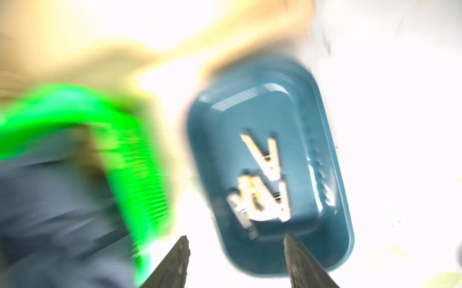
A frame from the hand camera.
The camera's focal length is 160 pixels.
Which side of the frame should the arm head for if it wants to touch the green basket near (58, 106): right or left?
Left.
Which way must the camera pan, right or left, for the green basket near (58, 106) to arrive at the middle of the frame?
Left.
